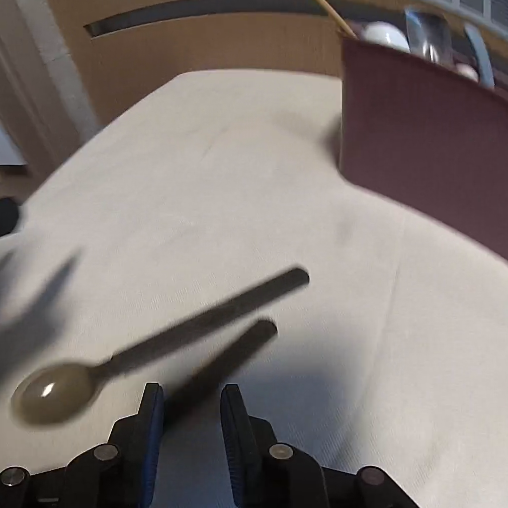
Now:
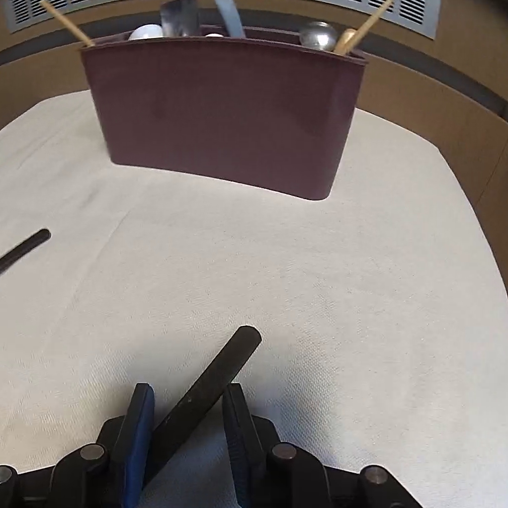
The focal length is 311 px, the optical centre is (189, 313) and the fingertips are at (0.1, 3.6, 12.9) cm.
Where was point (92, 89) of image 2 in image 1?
[350, 92]
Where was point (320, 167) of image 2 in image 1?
out of view
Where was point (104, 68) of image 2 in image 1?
[374, 70]
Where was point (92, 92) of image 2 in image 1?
[348, 94]
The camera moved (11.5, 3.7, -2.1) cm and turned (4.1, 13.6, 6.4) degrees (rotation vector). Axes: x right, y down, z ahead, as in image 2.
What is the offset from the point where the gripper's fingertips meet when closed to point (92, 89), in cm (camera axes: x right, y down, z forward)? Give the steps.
Same point in image 1: (350, 92)
Lens distortion: too large to triangulate
Depth ≈ 17.3 cm
Right of the camera ≈ -7.0 cm
Down from the camera ≈ -16.2 cm
From the fingertips = (right, down, depth) - fingertips = (-7.0, -16.2, 17.3) - (0.1, 3.6, 12.9) = (-7.1, -19.8, 4.4) cm
Between the fingers? no
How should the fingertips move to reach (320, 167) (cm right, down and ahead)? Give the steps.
Same point in image 1: out of view, so can't triangulate
Depth ≈ 16.9 cm
Right of the camera ≈ 8.3 cm
Down from the camera ≈ -9.3 cm
From the fingertips = (right, down, depth) - fingertips = (8.3, -9.3, 16.9) - (0.1, 3.6, 12.9) = (8.2, -12.9, 4.0) cm
Between the fingers? no
